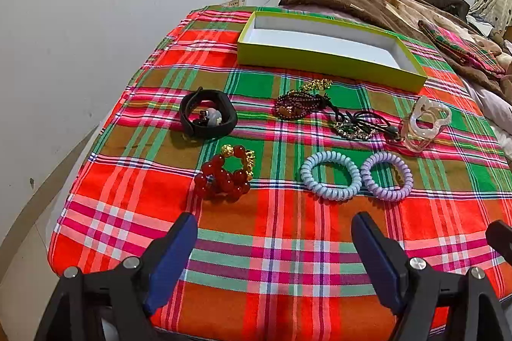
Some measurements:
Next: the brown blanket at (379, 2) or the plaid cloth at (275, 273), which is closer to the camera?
the plaid cloth
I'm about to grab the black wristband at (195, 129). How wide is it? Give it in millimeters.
54 millimetres
